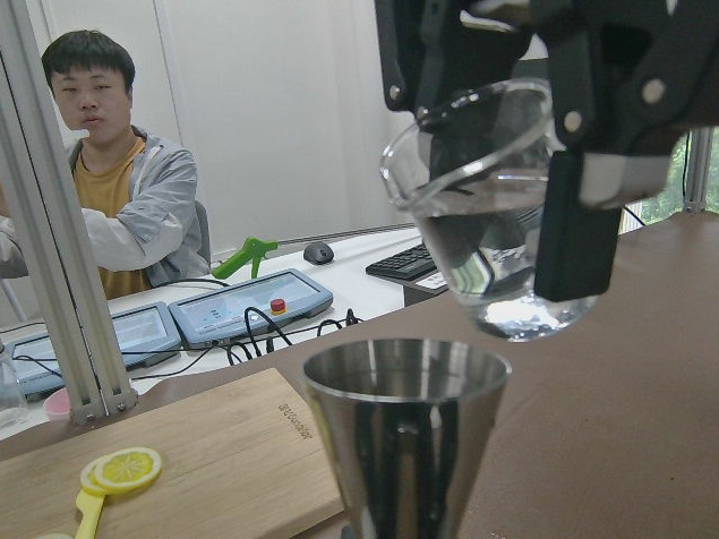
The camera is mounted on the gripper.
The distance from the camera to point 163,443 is 52.8 centimetres.
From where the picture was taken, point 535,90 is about 14.2 centimetres away.
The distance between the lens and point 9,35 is 47.5 centimetres.
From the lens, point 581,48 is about 11.8 centimetres away.
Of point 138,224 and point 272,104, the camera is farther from point 272,104.
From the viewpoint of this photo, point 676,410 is 53.0 centimetres away.
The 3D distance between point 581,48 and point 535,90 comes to 2.3 centimetres.
